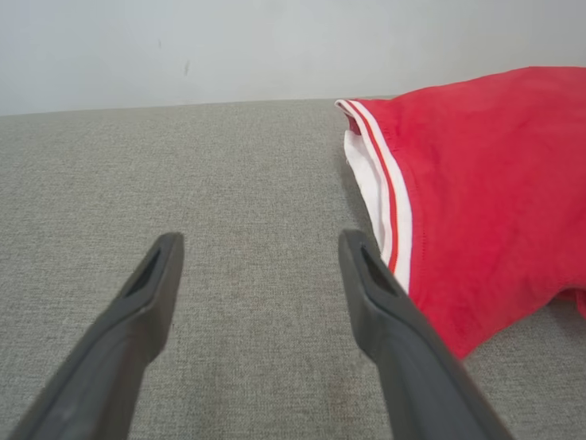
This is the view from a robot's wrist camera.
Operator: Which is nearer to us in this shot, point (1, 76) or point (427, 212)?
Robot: Point (427, 212).
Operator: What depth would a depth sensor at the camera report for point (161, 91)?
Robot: 56.1 cm.
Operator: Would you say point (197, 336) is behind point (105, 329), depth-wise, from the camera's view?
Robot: Yep.
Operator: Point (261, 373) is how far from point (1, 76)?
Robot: 62.1 cm.
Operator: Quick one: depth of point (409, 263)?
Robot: 17.3 cm.
